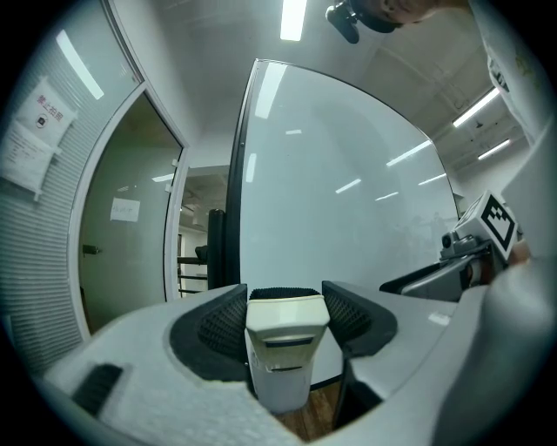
Estimate how far from the lens the point at (221,112) is.
A: 160.0 cm
B: 80.2 cm
C: 319.2 cm
A
Estimate how far from the lens the point at (381,272) is.
A: 20.2 cm
B: 10.3 cm
A
Estimate how far from the lens the point at (243,128) is.
A: 19.4 cm
B: 35.9 cm
C: 10.5 cm
A
